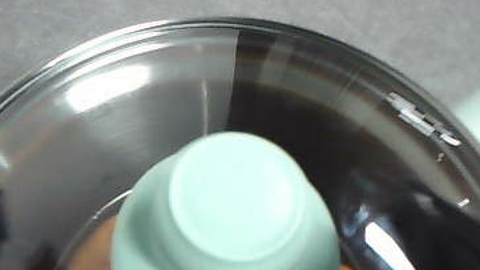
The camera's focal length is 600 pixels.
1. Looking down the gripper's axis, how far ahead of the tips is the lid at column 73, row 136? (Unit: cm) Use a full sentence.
Measured along the approach axis, the fingertips are short of the lid at column 73, row 136 by 5.4 centimeters.
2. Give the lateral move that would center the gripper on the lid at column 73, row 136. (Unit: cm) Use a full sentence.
The left/right gap between the gripper fingers and the lid at column 73, row 136 measures 3.8 centimeters to the left.
